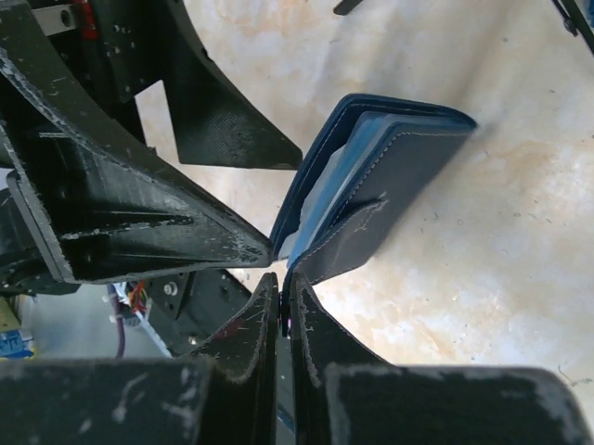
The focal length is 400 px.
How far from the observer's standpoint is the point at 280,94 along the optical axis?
0.30 metres

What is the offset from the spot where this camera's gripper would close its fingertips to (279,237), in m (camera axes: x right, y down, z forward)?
(-0.005, -0.014, 0.040)

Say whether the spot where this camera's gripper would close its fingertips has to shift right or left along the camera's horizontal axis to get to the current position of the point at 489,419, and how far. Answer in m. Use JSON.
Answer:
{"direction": "right", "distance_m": 0.018}

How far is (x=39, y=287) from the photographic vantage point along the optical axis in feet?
1.11

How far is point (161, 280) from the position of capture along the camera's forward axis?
39.8 cm

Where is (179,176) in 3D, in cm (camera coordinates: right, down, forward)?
(-4.3, -1.7, 14.8)

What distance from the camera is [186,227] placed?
0.508ft

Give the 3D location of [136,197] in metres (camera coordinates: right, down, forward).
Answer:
(-0.060, -0.009, 0.149)

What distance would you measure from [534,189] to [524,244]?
0.03 meters

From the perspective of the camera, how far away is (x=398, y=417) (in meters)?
0.03

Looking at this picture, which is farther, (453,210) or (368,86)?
(368,86)

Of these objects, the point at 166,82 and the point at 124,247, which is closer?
the point at 124,247

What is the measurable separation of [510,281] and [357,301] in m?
0.10

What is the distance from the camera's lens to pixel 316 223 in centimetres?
16.8

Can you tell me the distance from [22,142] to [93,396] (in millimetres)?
128

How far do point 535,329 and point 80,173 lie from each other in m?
0.22

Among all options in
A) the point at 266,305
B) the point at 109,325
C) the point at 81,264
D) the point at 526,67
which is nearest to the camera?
the point at 266,305

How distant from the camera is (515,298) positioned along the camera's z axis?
20.6cm

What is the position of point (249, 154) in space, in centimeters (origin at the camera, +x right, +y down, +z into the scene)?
(-2.8, -4.0, 23.7)

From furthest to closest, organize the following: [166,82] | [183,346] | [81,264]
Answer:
[183,346], [166,82], [81,264]

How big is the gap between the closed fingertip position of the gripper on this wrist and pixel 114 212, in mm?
72

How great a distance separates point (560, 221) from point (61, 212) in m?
0.22

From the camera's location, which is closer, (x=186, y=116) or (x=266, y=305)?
(x=266, y=305)

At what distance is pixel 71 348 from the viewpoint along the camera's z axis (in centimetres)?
57.4

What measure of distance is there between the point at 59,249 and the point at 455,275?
0.637ft

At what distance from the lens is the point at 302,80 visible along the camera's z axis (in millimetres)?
285

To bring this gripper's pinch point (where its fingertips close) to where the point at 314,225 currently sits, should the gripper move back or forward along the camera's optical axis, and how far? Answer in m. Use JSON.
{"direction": "forward", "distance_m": 0.020}
